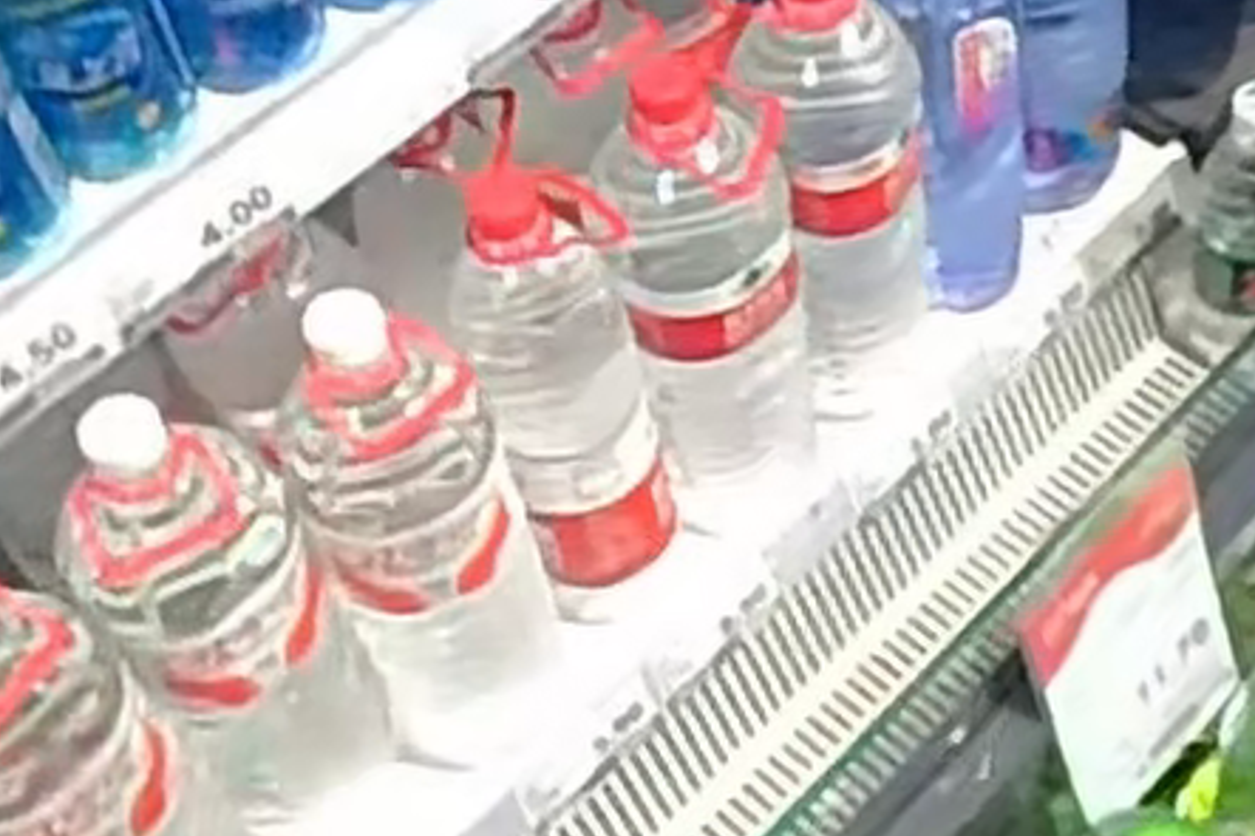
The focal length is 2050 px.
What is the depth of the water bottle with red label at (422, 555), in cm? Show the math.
Edges: (330, 290), (518, 751)
Actual span ≈ 23.6 cm
Span in the image = √((518 − 330)² + (751 − 290)²) = 498 px
Depth = focal length × actual span / span in the image = 2050 × 23.6 / 498 = 97.1 cm
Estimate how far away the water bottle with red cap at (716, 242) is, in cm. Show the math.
Edges: (658, 49), (764, 470)
Actual span ≈ 22.1 cm
Span in the image = √((764 − 658)² + (470 − 49)²) = 434 px
Depth = focal length × actual span / span in the image = 2050 × 22.1 / 434 = 104.4 cm
